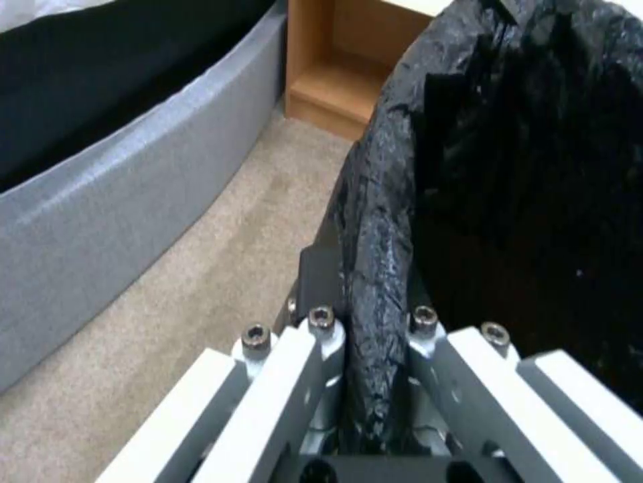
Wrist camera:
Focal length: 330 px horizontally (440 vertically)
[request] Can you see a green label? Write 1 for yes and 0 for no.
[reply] 0
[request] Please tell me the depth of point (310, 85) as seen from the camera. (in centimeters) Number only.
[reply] 90.2
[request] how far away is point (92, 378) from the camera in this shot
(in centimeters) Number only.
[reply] 46.2
